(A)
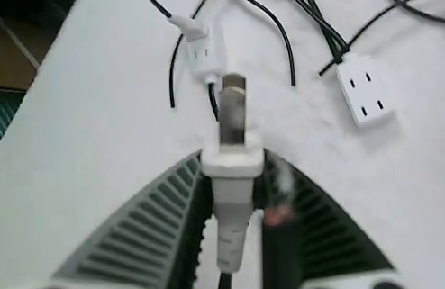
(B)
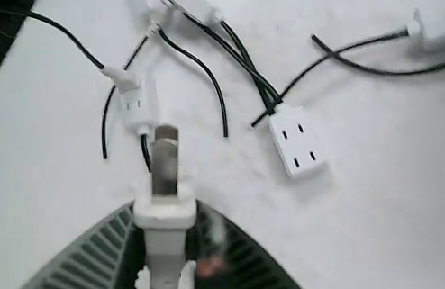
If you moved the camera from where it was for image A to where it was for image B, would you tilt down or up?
Up.
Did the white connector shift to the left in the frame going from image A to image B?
Yes.
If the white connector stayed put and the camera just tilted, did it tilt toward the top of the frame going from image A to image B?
Yes.
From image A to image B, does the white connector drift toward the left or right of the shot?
Left.
